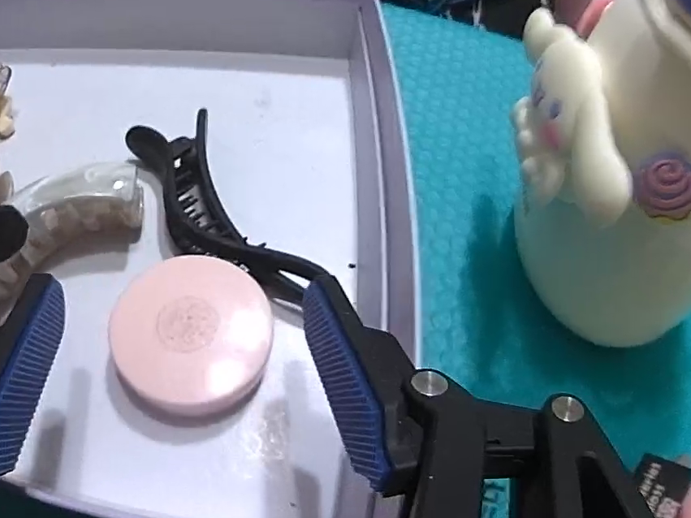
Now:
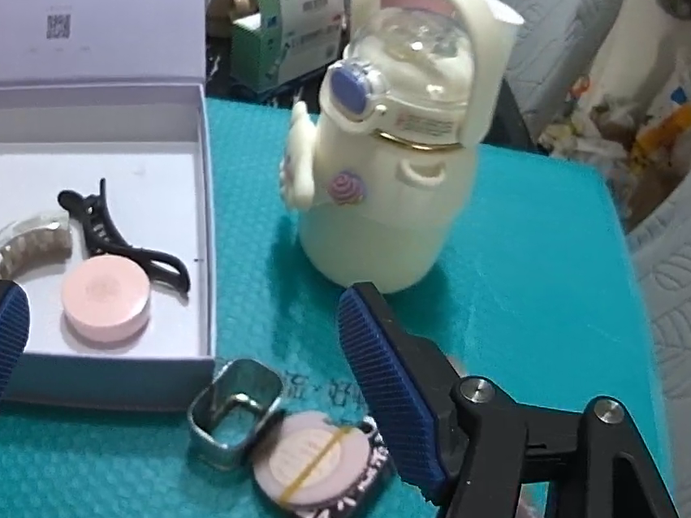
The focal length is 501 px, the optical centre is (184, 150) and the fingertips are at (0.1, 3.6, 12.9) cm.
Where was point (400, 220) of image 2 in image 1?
out of view
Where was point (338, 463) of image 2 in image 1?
out of view
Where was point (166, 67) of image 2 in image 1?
out of view
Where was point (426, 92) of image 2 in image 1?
out of view
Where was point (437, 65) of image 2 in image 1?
out of view
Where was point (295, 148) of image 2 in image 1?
[571, 91]
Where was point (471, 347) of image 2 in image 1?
out of view
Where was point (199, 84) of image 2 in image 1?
out of view
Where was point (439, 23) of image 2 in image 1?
out of view
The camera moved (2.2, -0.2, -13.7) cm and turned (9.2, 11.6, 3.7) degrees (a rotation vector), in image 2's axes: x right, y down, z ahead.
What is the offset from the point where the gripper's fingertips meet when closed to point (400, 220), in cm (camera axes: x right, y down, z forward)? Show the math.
Match in image 1: out of view, so can't triangulate
Depth ≈ 23.1 cm
Right of the camera ≈ 10.8 cm
Down from the camera ≈ 3.5 cm
Offset = (right, down, depth) − fingertips = (10.8, 3.5, 23.1) − (0.1, 3.6, 12.9) = (10.7, -0.1, 10.2) cm
Would the fingertips close on that exact spot? no
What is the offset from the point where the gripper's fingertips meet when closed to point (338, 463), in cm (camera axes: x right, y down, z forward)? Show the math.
Match in image 1: out of view, so can't triangulate
Depth ≈ 18.2 cm
Right of the camera ≈ 6.8 cm
Down from the camera ≈ 13.8 cm
Offset = (right, down, depth) − fingertips = (6.8, 13.8, 18.2) − (0.1, 3.6, 12.9) = (6.7, 10.2, 5.3) cm
Would the fingertips close on that exact spot? no
